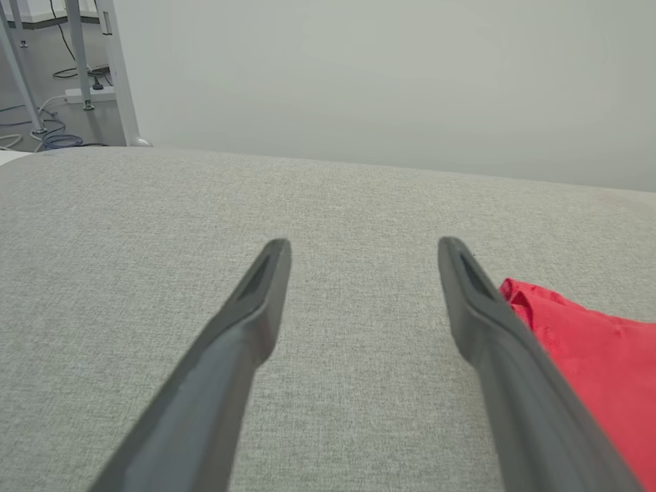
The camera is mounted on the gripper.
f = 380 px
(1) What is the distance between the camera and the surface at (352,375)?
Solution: 21.8 centimetres
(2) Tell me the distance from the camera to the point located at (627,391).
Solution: 20.5 centimetres
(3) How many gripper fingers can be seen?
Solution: Two fingers
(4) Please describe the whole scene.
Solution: Two grey gripper fingers reach over a flat surface with a grey, fabric-like texture, and a piece of red cloth lies on the right. Behind the surface is a plain pale wall or panel. At the top left, grey legs and some loose cables can be seen on the floor.
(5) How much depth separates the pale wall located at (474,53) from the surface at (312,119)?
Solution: 9.8 centimetres
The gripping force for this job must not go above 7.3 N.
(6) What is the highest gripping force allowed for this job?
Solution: The highest gripping force allowed is 7.3 N.
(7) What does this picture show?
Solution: It shows an open two-fingered gripper over a grey textured surface, with a red cloth on the right side.
